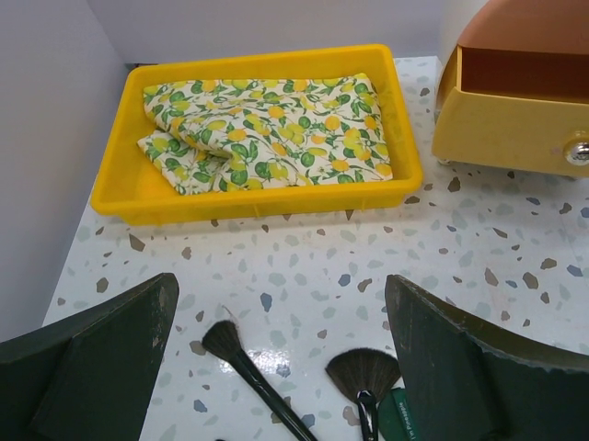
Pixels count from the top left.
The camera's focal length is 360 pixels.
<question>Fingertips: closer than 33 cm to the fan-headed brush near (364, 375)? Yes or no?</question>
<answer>Yes.</answer>
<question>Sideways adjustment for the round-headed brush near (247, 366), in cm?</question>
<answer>4.4 cm left.</answer>
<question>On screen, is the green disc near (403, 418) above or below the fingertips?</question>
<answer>Below.</answer>
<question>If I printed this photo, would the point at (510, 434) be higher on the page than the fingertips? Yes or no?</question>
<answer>No.</answer>
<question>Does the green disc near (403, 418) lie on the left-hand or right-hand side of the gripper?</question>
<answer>Right.</answer>
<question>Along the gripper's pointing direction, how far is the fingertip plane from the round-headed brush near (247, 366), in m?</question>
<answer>0.049 m.</answer>
